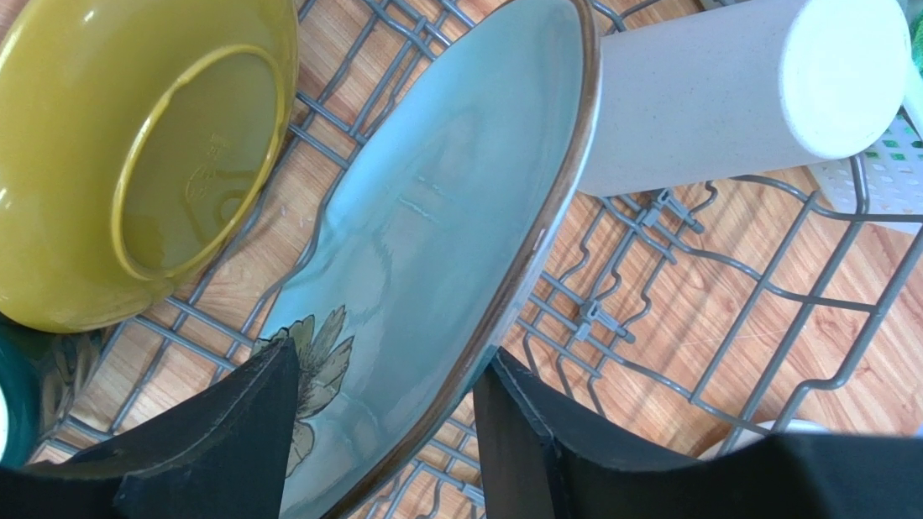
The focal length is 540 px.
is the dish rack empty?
no, there are dishes in it
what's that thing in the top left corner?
it's a shiny mustard-yellow dish, seen from its underside.
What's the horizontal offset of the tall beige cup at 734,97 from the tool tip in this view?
13.0 cm right
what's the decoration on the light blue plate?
it has a grey-green leaf or petal design with dark outlines.
